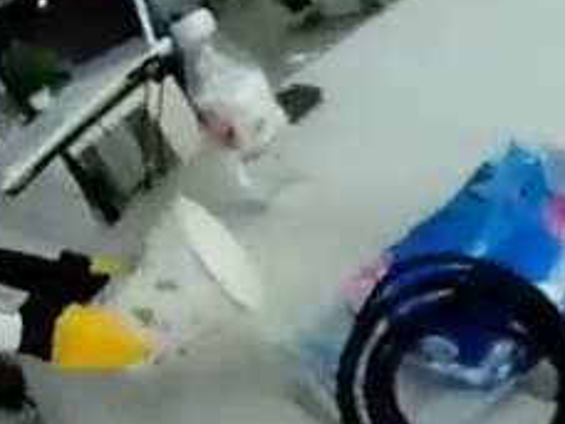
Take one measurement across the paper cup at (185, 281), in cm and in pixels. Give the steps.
Real size ≈ 6.8 cm
Edges: (137, 326), (234, 237)
Apparent size = √((234 - 137)² + (326 - 237)²) = 132 px
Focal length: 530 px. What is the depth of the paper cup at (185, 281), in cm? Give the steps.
Depth = focal length × real size / apparent size = 530 × 6.8 / 132 = 27.3 cm
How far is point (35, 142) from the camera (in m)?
0.54
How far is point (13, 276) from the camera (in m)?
0.28
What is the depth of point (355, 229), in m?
0.38
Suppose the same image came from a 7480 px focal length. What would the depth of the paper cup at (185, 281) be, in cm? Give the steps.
Depth = focal length × real size / apparent size = 7480 × 6.8 / 132 = 385.3 cm
